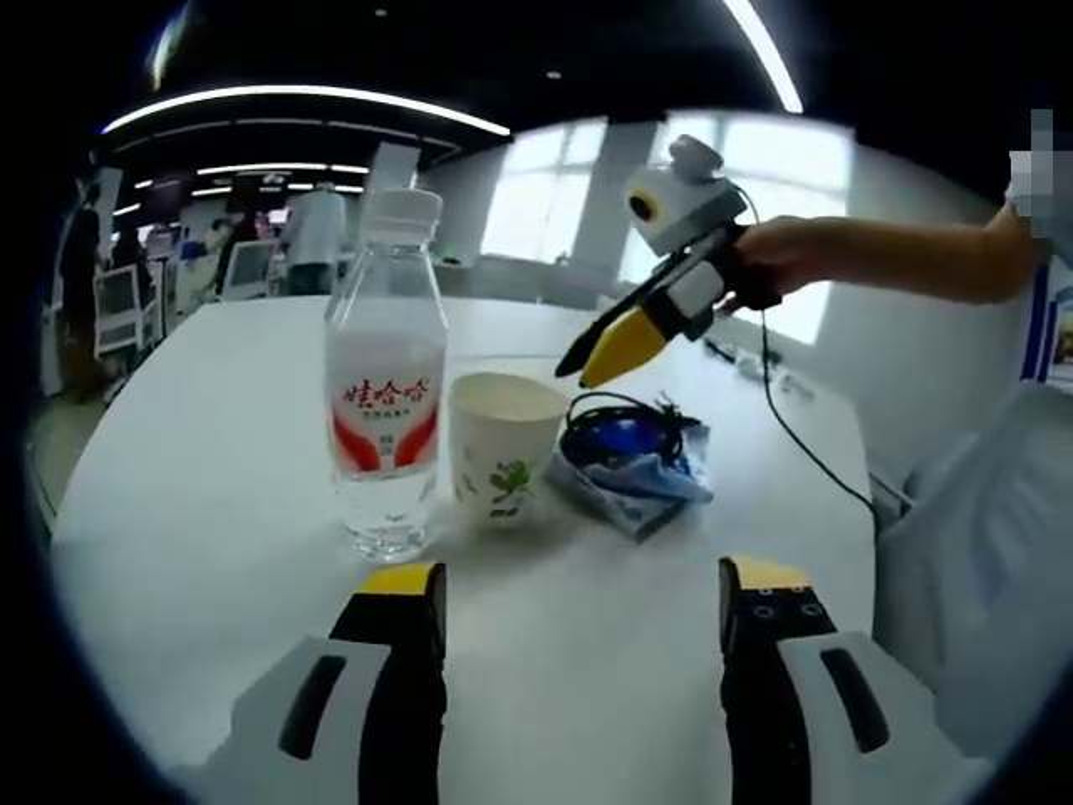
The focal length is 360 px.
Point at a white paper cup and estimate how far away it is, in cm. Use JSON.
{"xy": [512, 401], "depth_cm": 21.6}
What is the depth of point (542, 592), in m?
0.171
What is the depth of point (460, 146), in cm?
417.6
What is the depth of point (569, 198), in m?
3.170
